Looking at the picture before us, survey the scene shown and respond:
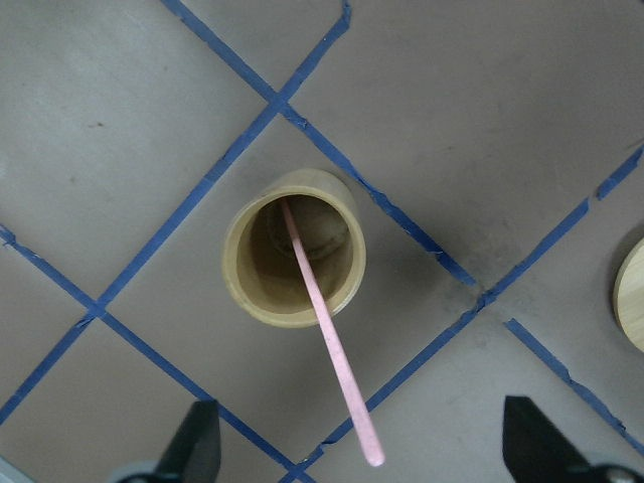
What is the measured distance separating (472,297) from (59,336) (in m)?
0.365

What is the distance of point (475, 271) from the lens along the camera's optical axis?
0.390 meters

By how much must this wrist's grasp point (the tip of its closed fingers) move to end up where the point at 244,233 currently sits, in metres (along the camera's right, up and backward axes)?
(-0.061, 0.063, -0.118)

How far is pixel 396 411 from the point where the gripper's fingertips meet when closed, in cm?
28.4

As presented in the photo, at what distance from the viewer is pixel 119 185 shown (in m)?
0.383

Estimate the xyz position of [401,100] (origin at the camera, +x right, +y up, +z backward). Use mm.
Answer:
(57, 107, -360)

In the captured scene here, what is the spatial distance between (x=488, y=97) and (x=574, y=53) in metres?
0.069

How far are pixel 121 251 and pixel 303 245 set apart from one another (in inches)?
6.17

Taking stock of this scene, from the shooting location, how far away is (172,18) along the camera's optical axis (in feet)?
1.155

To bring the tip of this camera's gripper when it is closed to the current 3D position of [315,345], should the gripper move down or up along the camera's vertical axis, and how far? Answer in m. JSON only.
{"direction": "down", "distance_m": 0.035}

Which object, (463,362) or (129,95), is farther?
(463,362)

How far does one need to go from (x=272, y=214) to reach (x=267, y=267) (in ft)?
0.194

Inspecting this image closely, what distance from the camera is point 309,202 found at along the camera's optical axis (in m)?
0.373

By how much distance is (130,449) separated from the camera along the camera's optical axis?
0.439 m

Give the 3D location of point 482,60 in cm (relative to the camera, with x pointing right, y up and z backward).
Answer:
(11.7, 13.5, -35.2)

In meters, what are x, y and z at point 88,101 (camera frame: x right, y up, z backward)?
(-0.190, 0.109, -0.368)

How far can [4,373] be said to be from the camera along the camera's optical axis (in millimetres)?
425

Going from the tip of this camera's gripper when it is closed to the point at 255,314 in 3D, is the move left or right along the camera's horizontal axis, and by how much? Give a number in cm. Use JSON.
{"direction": "left", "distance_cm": 5.2}

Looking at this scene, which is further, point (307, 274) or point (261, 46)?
point (261, 46)

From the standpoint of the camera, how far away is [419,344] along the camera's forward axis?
0.406 metres

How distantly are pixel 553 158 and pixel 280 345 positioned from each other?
275 mm

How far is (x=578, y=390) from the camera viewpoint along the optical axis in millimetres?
412

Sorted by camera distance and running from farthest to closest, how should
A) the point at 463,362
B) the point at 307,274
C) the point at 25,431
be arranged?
the point at 25,431, the point at 463,362, the point at 307,274

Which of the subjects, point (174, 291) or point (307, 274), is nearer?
point (307, 274)

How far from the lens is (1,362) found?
42.3 cm

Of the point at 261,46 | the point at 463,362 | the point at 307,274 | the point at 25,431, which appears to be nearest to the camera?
the point at 307,274

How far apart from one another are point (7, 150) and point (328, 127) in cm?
26.4
